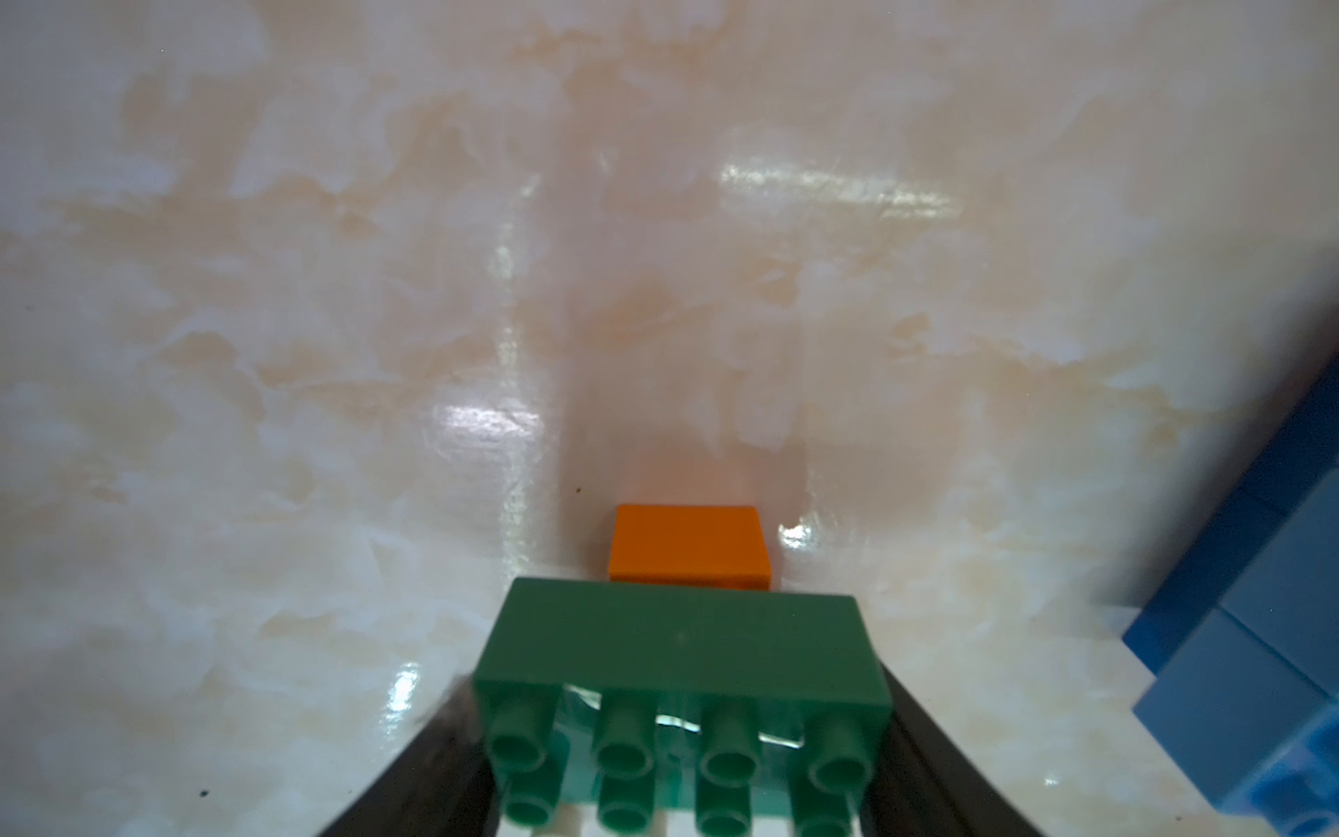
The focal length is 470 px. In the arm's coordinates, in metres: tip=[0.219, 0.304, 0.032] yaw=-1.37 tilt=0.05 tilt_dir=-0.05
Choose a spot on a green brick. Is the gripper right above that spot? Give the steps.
Green brick: at (722, 690)
Where the gripper would land: (672, 675)
Gap right in the picture: about 0.007 m
Gap up in the picture: about 0.024 m (measured parallel to the ground, though from here the point appears below the landing spot)
Picture right, in the arm's axes = (cos(yaw), sin(yaw)) = (cos(-1.37), sin(-1.37)) = (0.199, -0.980)
Picture up, in the arm's axes = (-sin(yaw), cos(yaw)) = (0.980, 0.199)
Move = gap right * picture right + gap up * picture up = 0.007 * (0.199, -0.980) + 0.024 * (0.980, 0.199) = (0.025, -0.002) m
Goal = tip + move = (0.219, 0.304) + (0.025, -0.002) = (0.244, 0.302) m
Distance to move = sqrt(0.025^2 + (-0.002)^2) = 0.025 m
Lined up (within 0.02 m)? 0.025 >= 0.02, so no
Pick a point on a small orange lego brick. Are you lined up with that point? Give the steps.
Small orange lego brick: at (676, 545)
Where the gripper would land: (672, 675)
Gap right in the picture: about 0.001 m
Gap up in the picture: about 0.023 m
Picture right, in the arm's axes = (cos(yaw), sin(yaw)) = (cos(-1.37), sin(-1.37)) = (0.199, -0.980)
Picture up, in the arm's axes = (-sin(yaw), cos(yaw)) = (0.980, 0.199)
Move = gap right * picture right + gap up * picture up = 0.001 * (0.199, -0.980) + 0.023 * (0.980, 0.199) = (0.023, 0.004) m
Goal = tip + move = (0.219, 0.304) + (0.023, 0.004) = (0.242, 0.308) m
Distance to move = sqrt(0.023^2 + 0.004^2) = 0.023 m
Lined up (within 0.02 m)? 0.023 >= 0.02, so no
